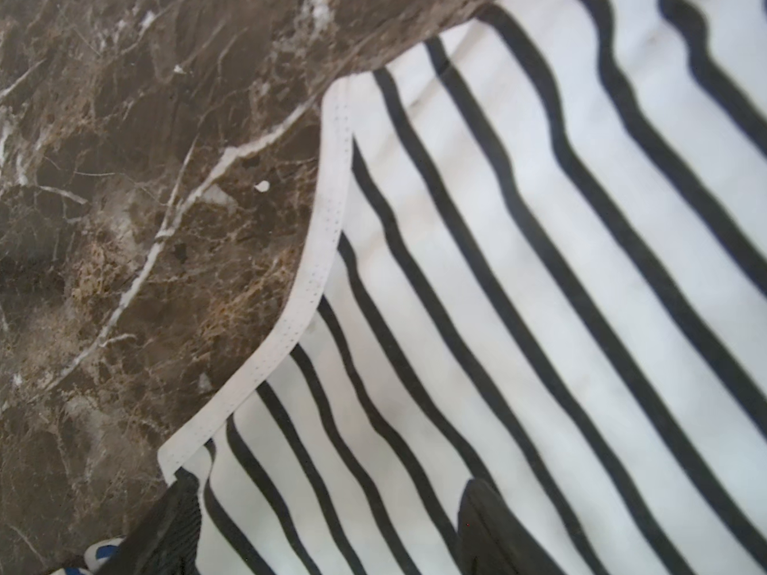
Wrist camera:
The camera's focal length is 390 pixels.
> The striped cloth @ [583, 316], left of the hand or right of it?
Right
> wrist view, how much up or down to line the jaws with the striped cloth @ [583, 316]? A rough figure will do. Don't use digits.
Three centimetres up
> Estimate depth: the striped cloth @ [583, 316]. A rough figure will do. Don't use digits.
Eleven centimetres
